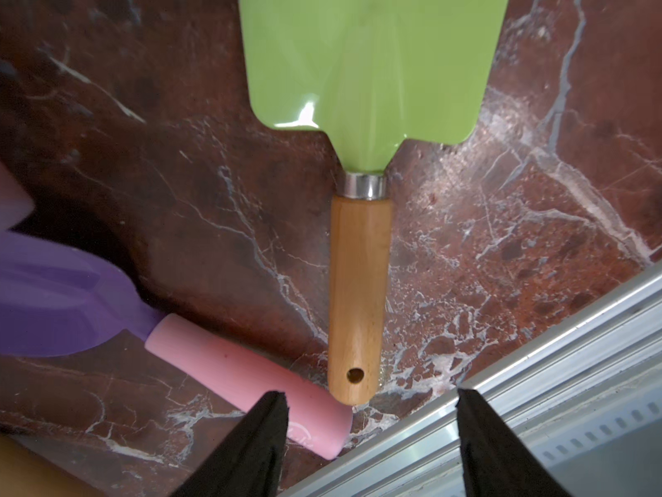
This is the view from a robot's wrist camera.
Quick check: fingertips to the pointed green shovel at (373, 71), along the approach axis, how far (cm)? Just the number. 4.0
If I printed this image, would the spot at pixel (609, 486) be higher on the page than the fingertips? No
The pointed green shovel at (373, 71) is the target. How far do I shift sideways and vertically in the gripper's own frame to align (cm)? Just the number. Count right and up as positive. 0.1, 9.5
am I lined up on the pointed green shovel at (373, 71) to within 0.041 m No
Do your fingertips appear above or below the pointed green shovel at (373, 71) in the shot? Below
